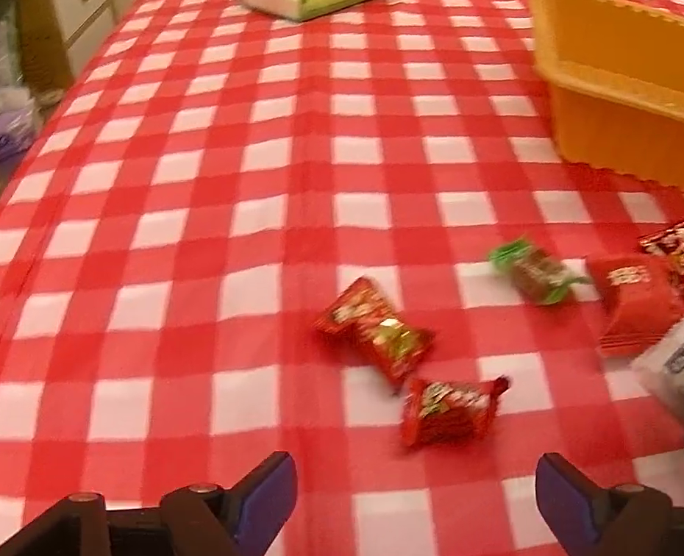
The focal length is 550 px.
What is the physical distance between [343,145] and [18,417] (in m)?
0.23

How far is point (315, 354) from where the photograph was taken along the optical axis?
0.747 ft

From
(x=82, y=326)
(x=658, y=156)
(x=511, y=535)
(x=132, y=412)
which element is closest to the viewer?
(x=511, y=535)

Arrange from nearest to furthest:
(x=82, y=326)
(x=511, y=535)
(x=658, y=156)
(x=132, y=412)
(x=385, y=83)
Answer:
1. (x=511, y=535)
2. (x=132, y=412)
3. (x=82, y=326)
4. (x=658, y=156)
5. (x=385, y=83)

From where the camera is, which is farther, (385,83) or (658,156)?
(385,83)

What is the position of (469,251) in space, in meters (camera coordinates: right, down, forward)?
(0.063, -0.013, 0.268)

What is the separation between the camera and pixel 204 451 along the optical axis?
0.660 ft

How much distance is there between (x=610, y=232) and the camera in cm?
27.6

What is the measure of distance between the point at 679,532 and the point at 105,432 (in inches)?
8.18

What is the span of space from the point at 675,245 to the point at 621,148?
2.87 inches

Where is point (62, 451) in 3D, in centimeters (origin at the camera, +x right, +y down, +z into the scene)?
(-12.0, 6.9, 20.2)

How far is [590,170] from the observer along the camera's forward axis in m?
0.31

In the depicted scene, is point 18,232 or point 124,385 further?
point 18,232

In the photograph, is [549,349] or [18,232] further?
[18,232]

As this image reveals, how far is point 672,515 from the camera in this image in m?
0.08

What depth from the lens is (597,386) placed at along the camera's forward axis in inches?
8.35

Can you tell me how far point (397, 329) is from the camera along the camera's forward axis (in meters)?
0.22

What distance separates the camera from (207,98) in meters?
0.38

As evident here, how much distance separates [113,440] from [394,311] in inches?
5.05

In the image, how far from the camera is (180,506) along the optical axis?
0.09 m

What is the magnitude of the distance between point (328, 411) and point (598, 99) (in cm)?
21.3

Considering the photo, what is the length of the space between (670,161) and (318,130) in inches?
8.61

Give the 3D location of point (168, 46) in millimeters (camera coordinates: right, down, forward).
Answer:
(-164, -213, 457)
